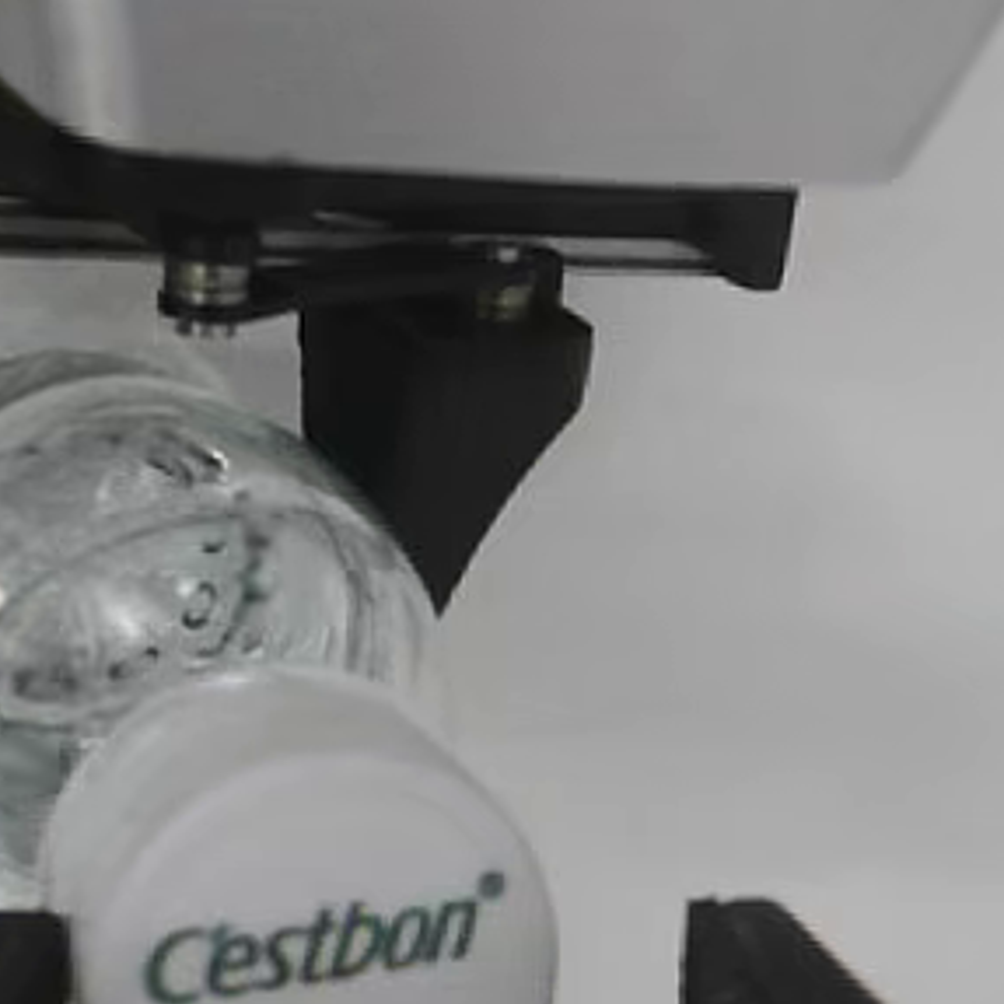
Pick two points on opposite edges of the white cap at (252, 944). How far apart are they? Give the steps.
Real size: about 2.9 cm
Edges: (73, 992), (540, 867)
Size in the image = sqrt((540 - 73)^2 + (992 - 867)^2) = 483 px
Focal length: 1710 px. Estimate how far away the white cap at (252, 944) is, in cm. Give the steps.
Depth = focal length * real size / size in the image = 1710 * 2.9 / 483 = 10.3 cm
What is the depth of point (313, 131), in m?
0.103
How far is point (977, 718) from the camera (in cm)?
31.3
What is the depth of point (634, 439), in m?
0.285
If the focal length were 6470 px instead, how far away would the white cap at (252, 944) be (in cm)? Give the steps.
Depth = focal length * real size / size in the image = 6470 * 2.9 / 483 = 38.8 cm
